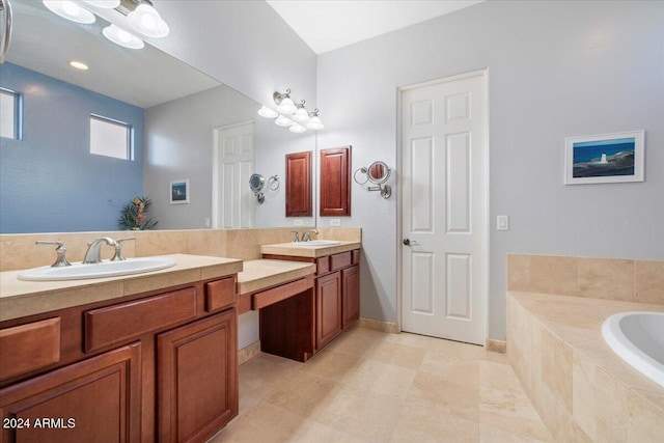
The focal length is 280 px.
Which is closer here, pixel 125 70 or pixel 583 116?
pixel 125 70

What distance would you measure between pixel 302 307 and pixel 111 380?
1.34m

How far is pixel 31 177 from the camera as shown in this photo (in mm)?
1172

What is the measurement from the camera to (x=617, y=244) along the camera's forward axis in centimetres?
198

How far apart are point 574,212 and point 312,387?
2.30 m

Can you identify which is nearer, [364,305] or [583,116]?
[583,116]

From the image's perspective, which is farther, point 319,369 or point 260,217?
point 260,217

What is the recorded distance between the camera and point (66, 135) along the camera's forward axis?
4.15 feet

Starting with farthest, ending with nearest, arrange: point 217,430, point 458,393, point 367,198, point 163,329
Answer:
point 367,198, point 458,393, point 217,430, point 163,329

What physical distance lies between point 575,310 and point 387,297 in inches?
56.6

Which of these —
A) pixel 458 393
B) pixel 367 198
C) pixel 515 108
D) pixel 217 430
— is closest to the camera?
pixel 217 430

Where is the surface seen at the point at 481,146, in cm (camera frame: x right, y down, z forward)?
(133, -66, 245)

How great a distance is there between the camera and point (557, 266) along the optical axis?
7.00 ft

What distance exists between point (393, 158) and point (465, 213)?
85 cm

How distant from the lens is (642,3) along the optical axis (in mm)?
1907

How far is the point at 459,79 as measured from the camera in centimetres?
253

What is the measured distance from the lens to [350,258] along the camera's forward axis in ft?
8.91

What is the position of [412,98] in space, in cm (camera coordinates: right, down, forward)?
(80, -123, 274)

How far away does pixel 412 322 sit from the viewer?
9.02 ft

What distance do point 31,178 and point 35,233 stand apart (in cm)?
23

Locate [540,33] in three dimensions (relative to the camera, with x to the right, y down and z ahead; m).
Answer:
(1.66, -1.50, 2.20)

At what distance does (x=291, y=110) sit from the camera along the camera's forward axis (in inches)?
103

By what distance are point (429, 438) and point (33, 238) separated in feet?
6.74
